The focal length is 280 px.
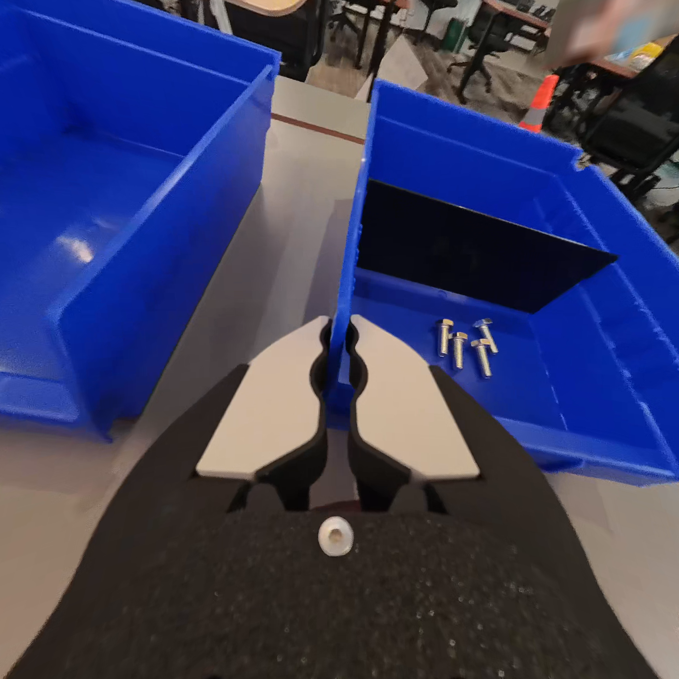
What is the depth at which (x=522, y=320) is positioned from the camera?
0.876ft

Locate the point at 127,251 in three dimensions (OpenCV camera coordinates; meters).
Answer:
(-0.073, -0.030, 0.098)

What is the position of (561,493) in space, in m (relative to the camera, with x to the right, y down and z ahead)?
(0.147, 0.102, 0.188)

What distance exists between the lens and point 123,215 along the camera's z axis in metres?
0.231

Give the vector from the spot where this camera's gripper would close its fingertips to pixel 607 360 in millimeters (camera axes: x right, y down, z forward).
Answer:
(189, 24, 57)

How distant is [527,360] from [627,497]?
0.359 ft

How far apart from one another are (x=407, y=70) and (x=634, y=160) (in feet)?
5.325

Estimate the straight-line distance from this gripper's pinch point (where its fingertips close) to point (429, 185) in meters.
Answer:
0.251

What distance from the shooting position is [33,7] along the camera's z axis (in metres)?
0.219

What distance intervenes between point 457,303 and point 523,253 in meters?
0.063

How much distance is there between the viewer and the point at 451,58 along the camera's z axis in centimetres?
459.8

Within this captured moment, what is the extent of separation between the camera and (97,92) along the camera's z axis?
255 mm

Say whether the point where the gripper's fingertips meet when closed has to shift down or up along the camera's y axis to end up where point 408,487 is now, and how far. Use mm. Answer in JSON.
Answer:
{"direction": "down", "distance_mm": 41}

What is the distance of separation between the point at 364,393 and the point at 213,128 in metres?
0.154

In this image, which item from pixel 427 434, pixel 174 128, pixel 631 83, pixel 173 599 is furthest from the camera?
pixel 631 83

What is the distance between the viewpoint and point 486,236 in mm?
212

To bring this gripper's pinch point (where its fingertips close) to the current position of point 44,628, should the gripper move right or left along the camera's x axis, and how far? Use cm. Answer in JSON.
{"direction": "left", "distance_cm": 4.4}

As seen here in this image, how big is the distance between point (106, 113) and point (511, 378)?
43.5 centimetres

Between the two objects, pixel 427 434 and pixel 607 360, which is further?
pixel 607 360

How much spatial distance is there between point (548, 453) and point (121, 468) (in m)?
0.210

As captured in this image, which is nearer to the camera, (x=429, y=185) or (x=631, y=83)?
(x=429, y=185)

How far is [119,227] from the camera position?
224 mm

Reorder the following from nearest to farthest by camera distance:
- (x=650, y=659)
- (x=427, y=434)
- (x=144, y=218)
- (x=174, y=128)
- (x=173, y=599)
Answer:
(x=173, y=599), (x=427, y=434), (x=144, y=218), (x=650, y=659), (x=174, y=128)

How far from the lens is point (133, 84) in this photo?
0.249 metres

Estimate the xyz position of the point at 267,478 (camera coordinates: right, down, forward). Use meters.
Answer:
(-0.016, 0.031, 0.063)

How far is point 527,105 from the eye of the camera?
155.48 inches

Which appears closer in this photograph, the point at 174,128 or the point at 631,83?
the point at 174,128
